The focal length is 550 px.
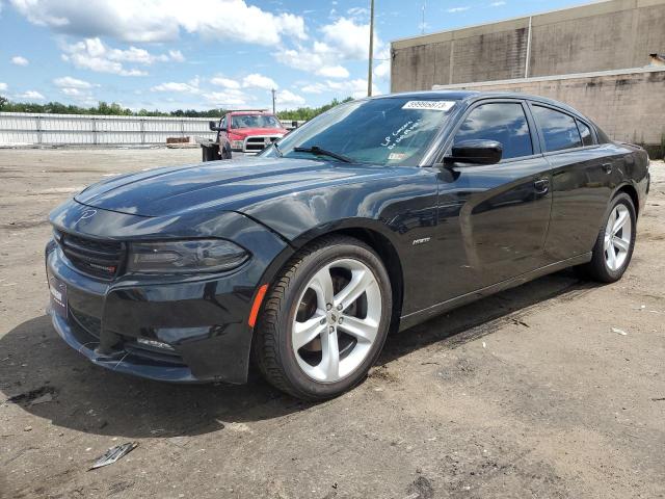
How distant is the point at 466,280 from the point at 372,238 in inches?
31.6

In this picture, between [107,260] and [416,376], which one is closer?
[107,260]

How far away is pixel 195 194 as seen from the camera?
2555 mm

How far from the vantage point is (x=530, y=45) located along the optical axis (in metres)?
39.5

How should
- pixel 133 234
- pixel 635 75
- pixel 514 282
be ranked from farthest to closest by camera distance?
pixel 635 75
pixel 514 282
pixel 133 234

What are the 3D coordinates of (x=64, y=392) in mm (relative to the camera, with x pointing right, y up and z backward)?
(-1359, -726, -2795)

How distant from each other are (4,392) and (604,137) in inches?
190

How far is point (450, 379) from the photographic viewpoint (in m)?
2.99

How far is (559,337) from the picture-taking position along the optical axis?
3627mm

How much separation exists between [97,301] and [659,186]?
1319cm

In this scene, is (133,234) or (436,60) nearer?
(133,234)

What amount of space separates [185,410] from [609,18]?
40949 mm

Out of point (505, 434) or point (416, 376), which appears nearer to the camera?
point (505, 434)

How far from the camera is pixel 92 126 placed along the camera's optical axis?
4022cm

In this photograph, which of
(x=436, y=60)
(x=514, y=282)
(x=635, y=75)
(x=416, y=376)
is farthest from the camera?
(x=436, y=60)

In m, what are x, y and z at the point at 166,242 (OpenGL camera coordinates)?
(-0.70, 0.03, -2.31)

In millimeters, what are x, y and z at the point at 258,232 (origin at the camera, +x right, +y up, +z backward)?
(-320, 74, -2367)

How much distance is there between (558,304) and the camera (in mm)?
4297

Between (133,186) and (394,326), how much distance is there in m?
1.59

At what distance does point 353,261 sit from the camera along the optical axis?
107 inches

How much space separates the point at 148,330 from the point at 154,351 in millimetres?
123

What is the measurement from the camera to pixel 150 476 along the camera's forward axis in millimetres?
2143

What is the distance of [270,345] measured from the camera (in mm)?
2443
